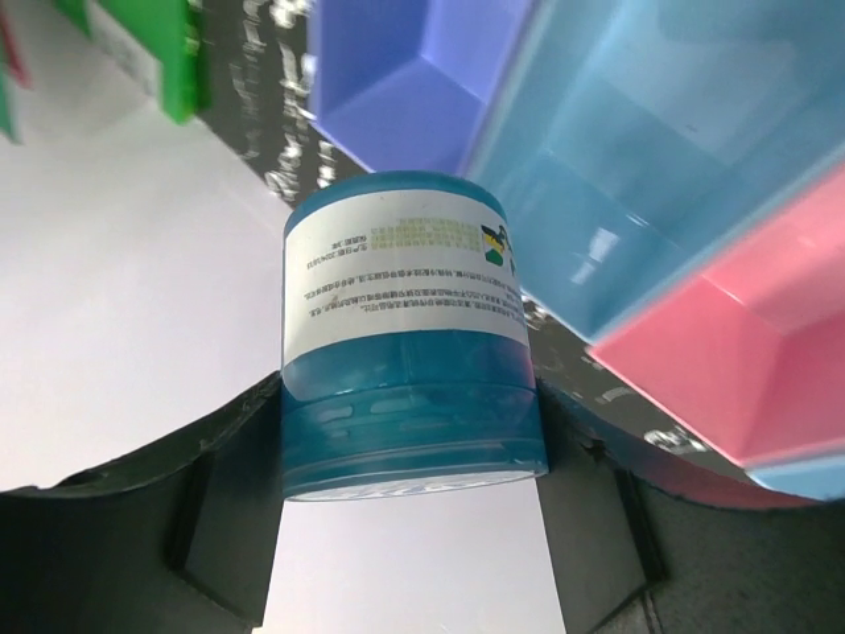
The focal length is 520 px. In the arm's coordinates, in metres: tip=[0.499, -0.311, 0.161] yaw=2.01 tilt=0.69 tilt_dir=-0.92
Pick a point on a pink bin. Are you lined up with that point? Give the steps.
Pink bin: pixel (741, 353)
Going straight down, the gripper lands at: (632, 151)
Offset right in the image ≈ 0.080 m
Offset up in the image ≈ -0.053 m
Image right, in the arm's axes = (cos(yaw), sin(yaw)) = (cos(2.01), sin(2.01)) = (-0.425, 0.905)
Image up, in the arm's axes = (-sin(yaw), cos(yaw)) = (-0.905, -0.425)
Move = offset right × image right + offset up × image up = 0.080 × (-0.425, 0.905) + (-0.053) × (-0.905, -0.425) = (0.014, 0.095) m
Target = tip + move = (0.499, -0.311) + (0.014, 0.095) = (0.513, -0.216) m
Length of the move = √(0.014² + 0.095²) = 0.096 m
Lined up (within 0.02 m)? 0.096 ≥ 0.02, so no
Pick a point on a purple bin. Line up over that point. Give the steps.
Purple bin: pixel (409, 69)
Going straight down, the gripper lands at: (632, 151)
Offset right in the image ≈ -0.104 m
Offset up in the image ≈ 0.002 m
Image right, in the arm's axes = (cos(yaw), sin(yaw)) = (cos(2.01), sin(2.01)) = (-0.425, 0.905)
Image up, in the arm's axes = (-sin(yaw), cos(yaw)) = (-0.905, -0.425)
Move = offset right × image right + offset up × image up = -0.104 × (-0.425, 0.905) + 0.002 × (-0.905, -0.425) = (0.042, -0.095) m
Target = tip + move = (0.499, -0.311) + (0.042, -0.095) = (0.541, -0.406) m
Length of the move = √(0.042² + (-0.095)²) = 0.104 m
Lined up before moving (within 0.02 m)? 0.104 ≥ 0.02, so no
